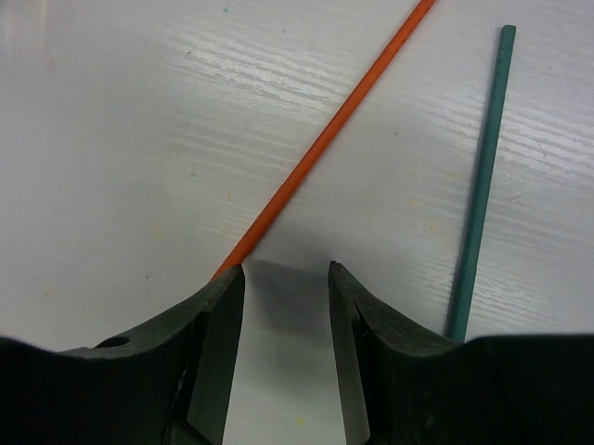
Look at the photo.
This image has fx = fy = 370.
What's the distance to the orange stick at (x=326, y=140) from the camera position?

~0.141m

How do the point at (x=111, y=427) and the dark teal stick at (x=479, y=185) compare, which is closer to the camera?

the point at (x=111, y=427)

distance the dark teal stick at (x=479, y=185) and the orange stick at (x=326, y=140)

~0.060m

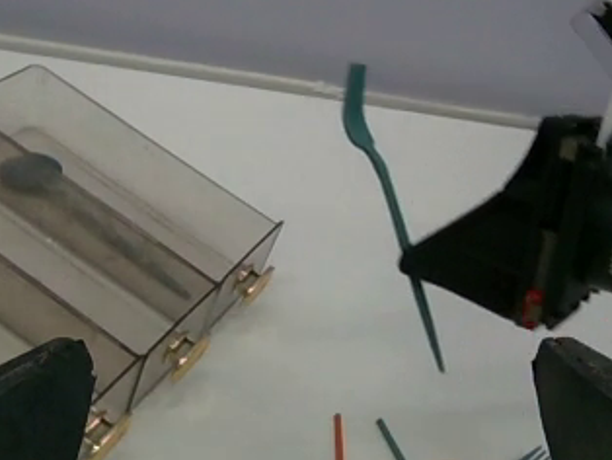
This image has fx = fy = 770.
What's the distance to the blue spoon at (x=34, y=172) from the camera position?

~0.528m

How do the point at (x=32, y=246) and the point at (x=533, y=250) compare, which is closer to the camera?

the point at (x=533, y=250)

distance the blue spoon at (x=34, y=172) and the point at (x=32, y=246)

~0.052m

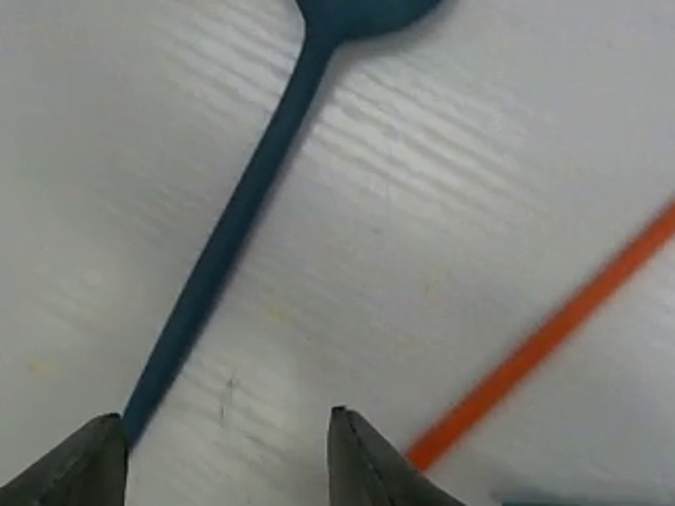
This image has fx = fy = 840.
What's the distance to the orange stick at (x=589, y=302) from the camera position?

~0.196m

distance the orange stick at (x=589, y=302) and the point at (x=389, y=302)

~0.046m

